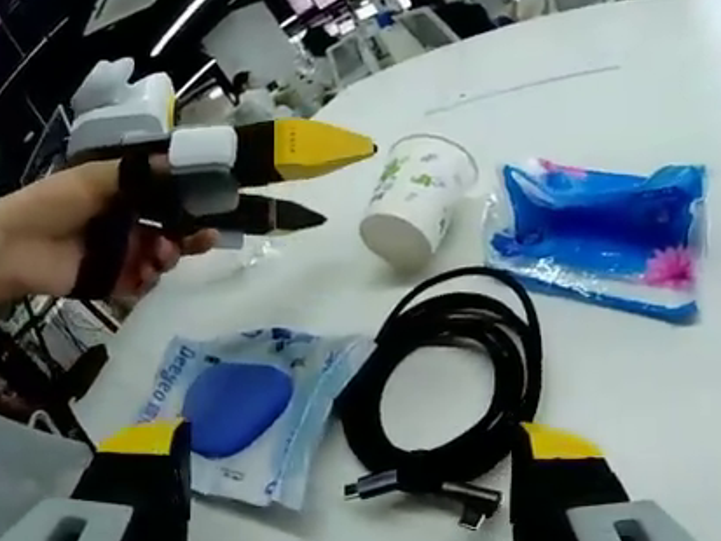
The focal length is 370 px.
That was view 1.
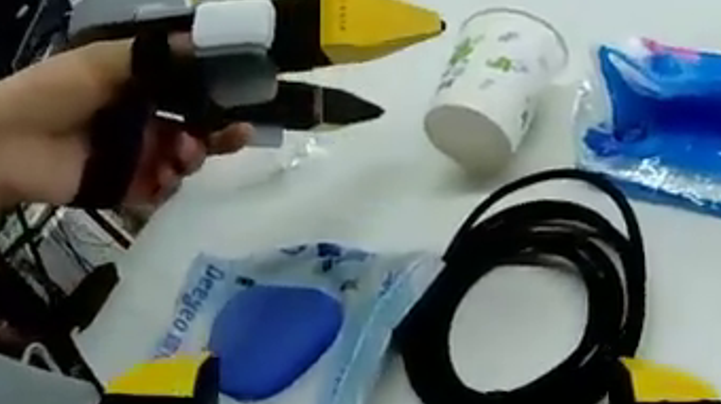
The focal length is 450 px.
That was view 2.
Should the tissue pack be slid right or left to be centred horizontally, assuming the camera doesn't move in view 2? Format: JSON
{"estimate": "left"}
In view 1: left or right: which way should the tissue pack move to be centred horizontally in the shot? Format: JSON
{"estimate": "left"}
